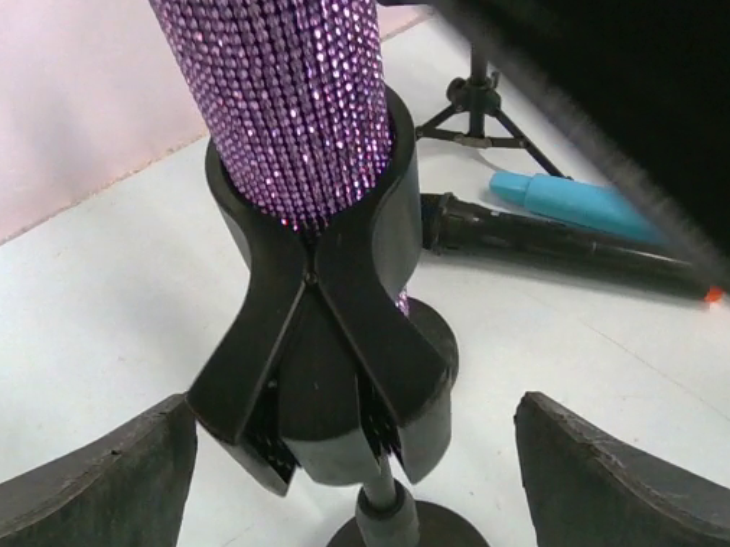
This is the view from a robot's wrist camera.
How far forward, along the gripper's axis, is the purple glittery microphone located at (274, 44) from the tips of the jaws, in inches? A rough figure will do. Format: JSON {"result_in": 1}
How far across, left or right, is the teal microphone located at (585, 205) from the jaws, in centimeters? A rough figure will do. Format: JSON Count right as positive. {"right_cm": 18}
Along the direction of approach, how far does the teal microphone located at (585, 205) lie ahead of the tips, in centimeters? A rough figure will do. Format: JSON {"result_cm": 31}
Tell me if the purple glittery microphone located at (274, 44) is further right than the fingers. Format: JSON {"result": false}
